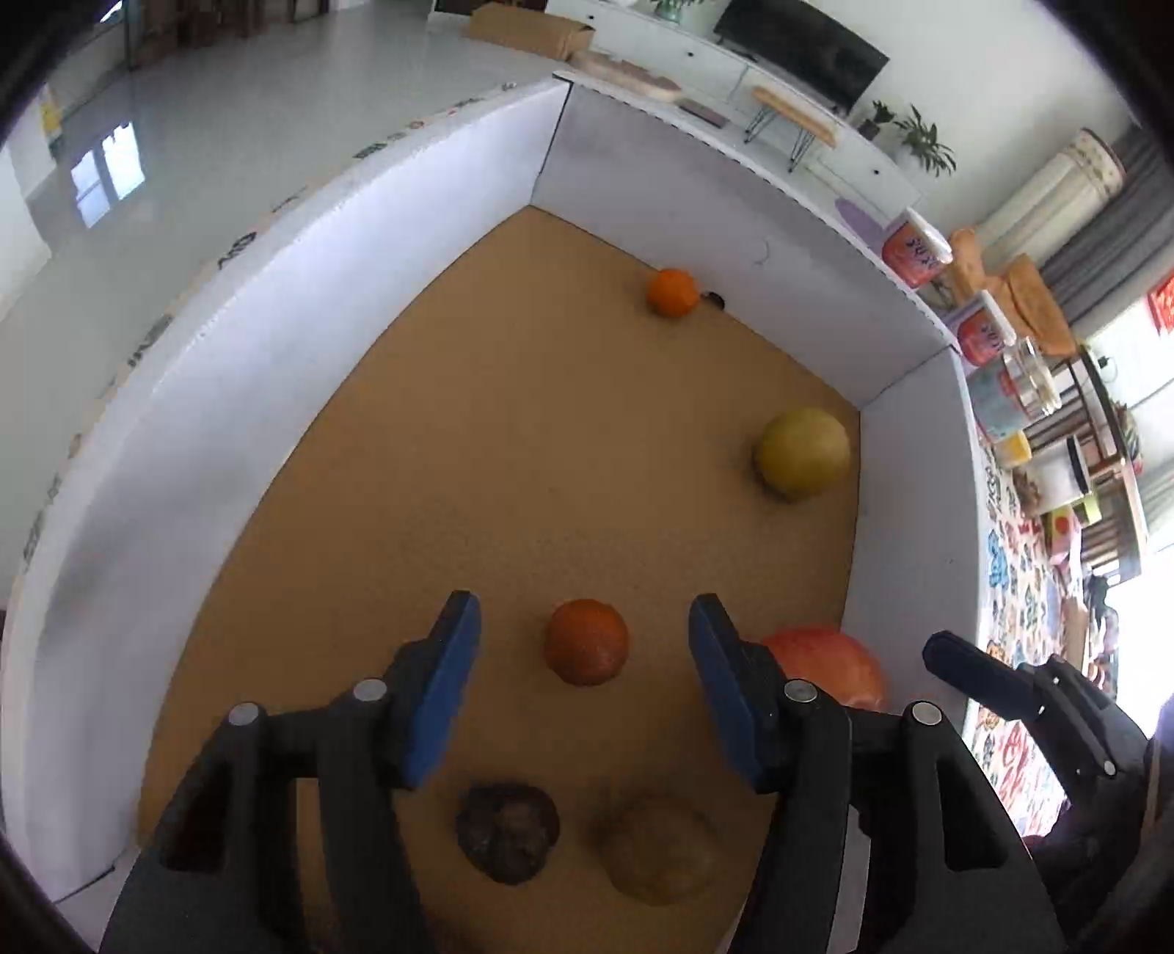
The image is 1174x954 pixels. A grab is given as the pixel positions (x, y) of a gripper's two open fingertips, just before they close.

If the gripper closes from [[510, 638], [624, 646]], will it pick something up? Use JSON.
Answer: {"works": true}

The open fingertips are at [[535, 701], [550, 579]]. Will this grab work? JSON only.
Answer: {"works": true}

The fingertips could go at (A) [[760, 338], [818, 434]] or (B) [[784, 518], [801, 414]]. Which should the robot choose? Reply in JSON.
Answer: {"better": "B", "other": "misses"}

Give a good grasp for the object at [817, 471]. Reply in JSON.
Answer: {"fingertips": [[762, 405], [820, 515]]}

